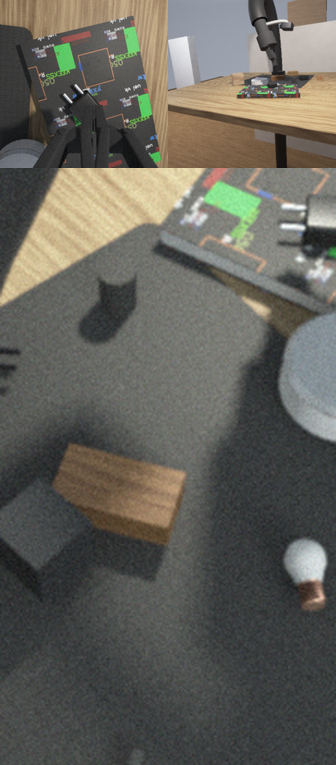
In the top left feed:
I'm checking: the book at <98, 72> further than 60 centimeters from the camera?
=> nope
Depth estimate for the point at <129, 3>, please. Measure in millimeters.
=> Depth: 237 millimeters.
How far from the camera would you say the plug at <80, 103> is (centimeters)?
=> Depth: 21 centimeters.
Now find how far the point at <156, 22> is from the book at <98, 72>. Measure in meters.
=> I get 0.12 meters.
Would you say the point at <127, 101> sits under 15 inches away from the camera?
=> yep
